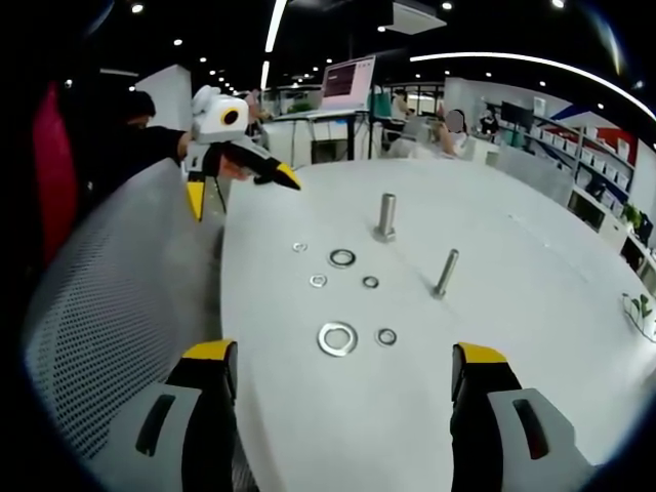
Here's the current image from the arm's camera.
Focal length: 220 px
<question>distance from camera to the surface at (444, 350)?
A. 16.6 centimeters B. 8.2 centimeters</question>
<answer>A. 16.6 centimeters</answer>
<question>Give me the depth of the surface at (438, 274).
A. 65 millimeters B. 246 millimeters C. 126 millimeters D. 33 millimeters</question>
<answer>B. 246 millimeters</answer>
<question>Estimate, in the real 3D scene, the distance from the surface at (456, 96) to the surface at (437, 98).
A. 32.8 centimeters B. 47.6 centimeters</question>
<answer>B. 47.6 centimeters</answer>
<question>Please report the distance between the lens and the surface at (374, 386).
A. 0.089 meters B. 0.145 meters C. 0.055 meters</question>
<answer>B. 0.145 meters</answer>
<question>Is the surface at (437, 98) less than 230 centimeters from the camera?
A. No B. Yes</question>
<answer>A. No</answer>
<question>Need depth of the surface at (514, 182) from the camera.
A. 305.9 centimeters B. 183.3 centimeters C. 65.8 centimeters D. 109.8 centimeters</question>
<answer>C. 65.8 centimeters</answer>
